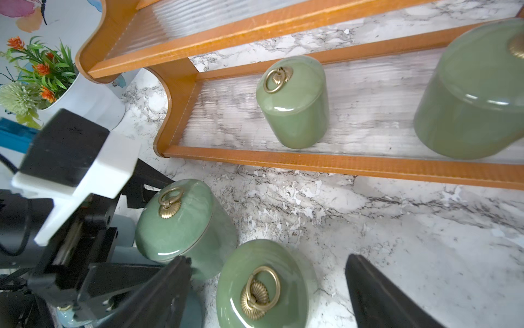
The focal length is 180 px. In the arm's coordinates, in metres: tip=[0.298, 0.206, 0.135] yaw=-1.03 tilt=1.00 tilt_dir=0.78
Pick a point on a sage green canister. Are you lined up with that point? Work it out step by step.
Sage green canister: at (292, 90)
Going straight down, the gripper lands at: (281, 267)
Offset right in the image ≈ 0.019 m
Offset up in the image ≈ 0.139 m
Image right, in the arm's axes = (cos(yaw), sin(yaw)) = (cos(-1.03), sin(-1.03)) = (0.515, -0.857)
Image up, in the arm's axes = (-sin(yaw), cos(yaw)) = (0.857, 0.515)
Move = offset right × image right + offset up × image up = 0.019 × (0.515, -0.857) + 0.139 × (0.857, 0.515) = (0.129, 0.055) m
Target = tip + move = (0.298, 0.206) + (0.129, 0.055) = (0.427, 0.261) m
Distance to move = √(0.129² + 0.055²) = 0.140 m
Lined up (within 0.02 m)? 0.140 ≥ 0.02, so no
